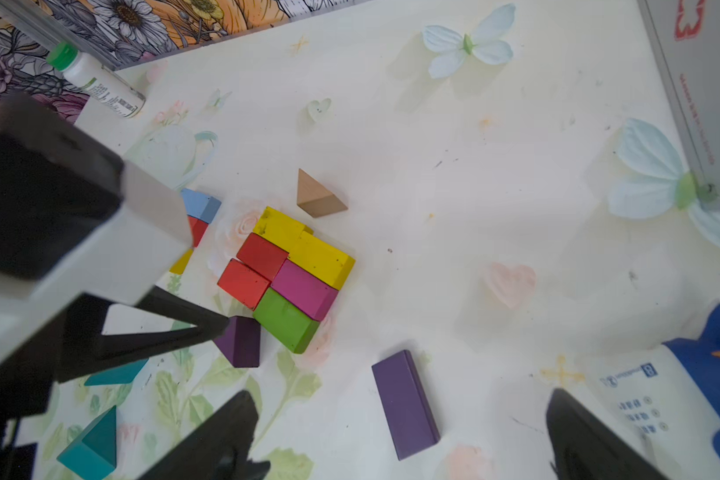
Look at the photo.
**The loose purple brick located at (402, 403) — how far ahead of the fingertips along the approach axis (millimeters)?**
75 mm

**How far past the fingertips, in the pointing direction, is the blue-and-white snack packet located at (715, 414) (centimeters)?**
2.9 cm

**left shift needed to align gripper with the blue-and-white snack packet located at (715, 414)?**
no

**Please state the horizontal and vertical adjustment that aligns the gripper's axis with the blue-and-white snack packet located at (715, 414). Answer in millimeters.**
right 151 mm; down 47 mm

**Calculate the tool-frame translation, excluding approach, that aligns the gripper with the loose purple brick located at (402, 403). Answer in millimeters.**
right 1 mm; down 107 mm

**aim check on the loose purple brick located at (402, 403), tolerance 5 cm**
no

